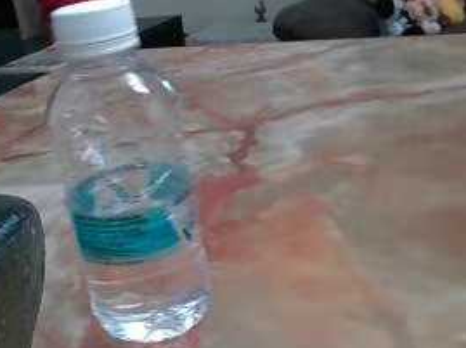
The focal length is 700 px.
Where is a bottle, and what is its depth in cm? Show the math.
Pixel: (116, 127)
Endpoints: (91, 3), (159, 341)
Size in pixels = sqrt((159 - 91)^2 + (341 - 3)^2) = 345 px
Actual size ≈ 13.6 cm
Distance from the camera = focal length * actual size / size in pixels = 700 * 13.6 / 345 = 27.6 cm
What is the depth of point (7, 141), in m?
0.617
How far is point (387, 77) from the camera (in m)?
0.615
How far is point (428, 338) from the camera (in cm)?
27.6
